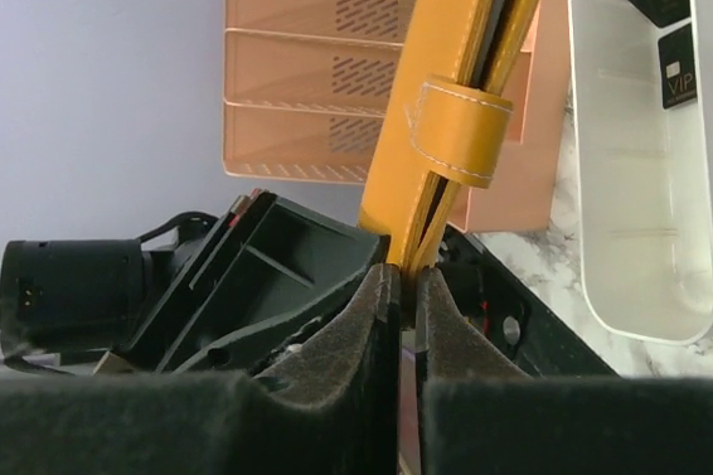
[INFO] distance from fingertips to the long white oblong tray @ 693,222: 28.9 cm
